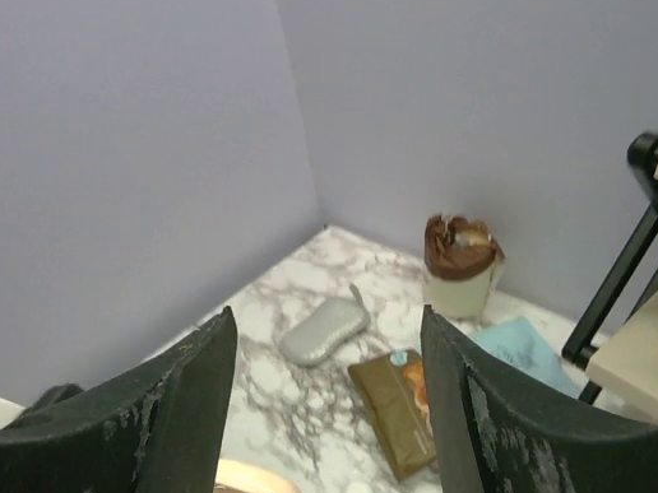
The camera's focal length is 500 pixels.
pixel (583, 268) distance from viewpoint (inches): 28
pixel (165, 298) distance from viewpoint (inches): 34
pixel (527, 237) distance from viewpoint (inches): 30
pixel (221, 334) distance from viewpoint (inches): 5
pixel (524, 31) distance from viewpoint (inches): 24
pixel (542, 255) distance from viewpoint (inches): 30
